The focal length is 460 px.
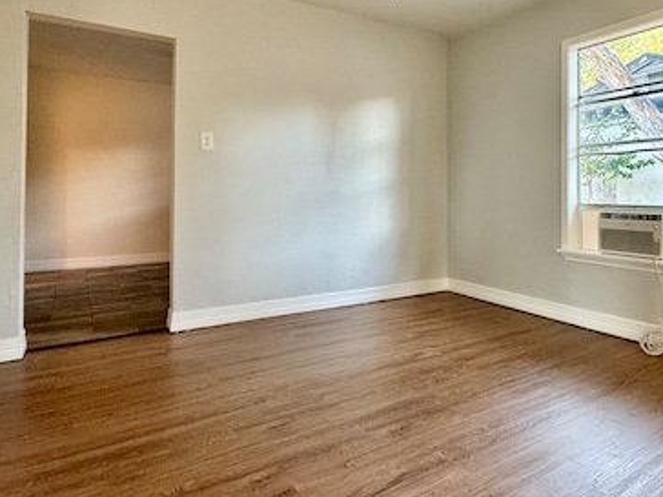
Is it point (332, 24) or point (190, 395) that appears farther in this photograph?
point (332, 24)

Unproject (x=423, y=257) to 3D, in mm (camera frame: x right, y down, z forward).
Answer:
(944, 68, 4466)

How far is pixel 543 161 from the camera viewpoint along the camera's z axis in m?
3.39

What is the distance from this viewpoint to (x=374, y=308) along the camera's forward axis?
3.99 m

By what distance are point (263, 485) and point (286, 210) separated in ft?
7.77

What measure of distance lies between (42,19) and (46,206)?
3835mm

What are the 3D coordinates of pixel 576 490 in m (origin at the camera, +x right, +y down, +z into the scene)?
(0.83, 0.80, 1.53)

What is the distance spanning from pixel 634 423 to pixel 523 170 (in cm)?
225

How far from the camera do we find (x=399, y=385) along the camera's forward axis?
245 cm

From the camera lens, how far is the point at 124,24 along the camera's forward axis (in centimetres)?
319

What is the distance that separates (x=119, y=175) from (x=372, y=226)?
4155mm

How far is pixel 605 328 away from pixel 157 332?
314 centimetres

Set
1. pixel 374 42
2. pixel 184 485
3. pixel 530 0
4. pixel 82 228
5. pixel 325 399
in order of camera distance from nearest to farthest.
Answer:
pixel 184 485 < pixel 325 399 < pixel 530 0 < pixel 374 42 < pixel 82 228

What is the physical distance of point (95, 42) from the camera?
4.86 meters

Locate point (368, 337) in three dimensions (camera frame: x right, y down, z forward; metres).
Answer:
(0.29, 0.58, 3.23)

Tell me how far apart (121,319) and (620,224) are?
12.3ft

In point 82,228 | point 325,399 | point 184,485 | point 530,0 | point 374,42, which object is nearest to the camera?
point 184,485

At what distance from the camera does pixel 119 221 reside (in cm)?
682

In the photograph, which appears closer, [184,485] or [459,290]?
[184,485]

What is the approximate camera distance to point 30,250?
6445 millimetres

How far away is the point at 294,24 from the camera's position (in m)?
3.66

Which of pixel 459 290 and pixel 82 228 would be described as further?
pixel 82 228

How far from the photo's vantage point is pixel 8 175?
3071mm
